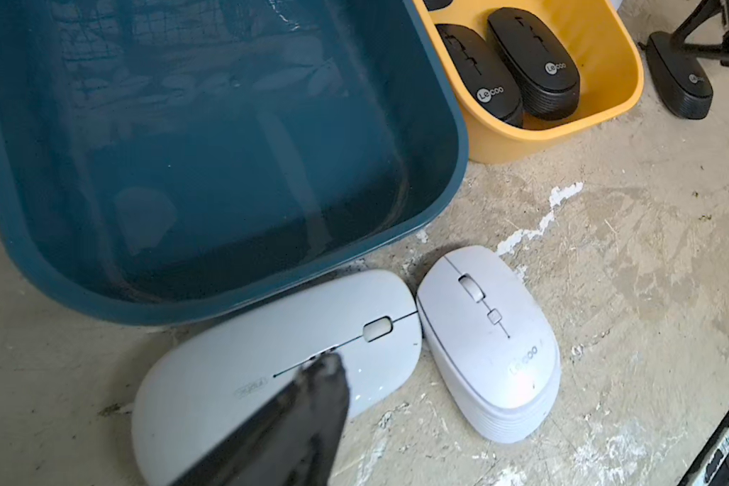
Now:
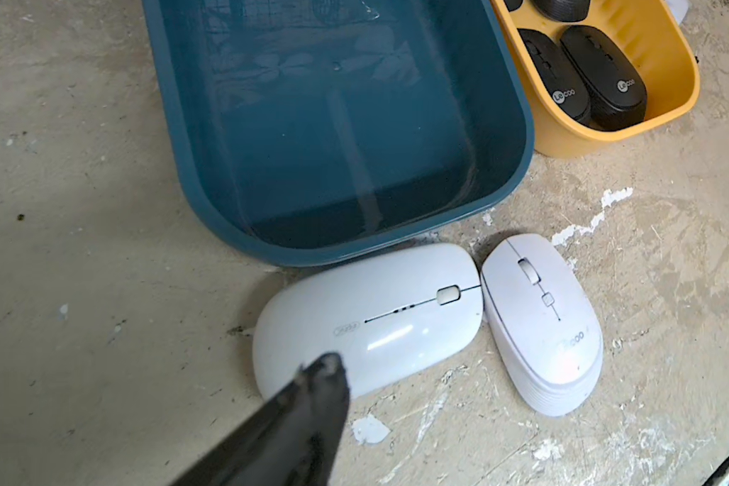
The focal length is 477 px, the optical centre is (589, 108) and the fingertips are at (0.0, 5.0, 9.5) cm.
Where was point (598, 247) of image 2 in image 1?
[549, 250]
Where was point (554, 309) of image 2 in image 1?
[502, 326]
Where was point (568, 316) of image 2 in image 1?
[518, 331]
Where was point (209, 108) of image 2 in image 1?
[68, 146]
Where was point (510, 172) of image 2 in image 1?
[444, 183]
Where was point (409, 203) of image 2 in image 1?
[334, 230]
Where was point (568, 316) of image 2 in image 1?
[518, 331]
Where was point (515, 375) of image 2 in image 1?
[464, 405]
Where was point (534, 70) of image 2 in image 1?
[455, 72]
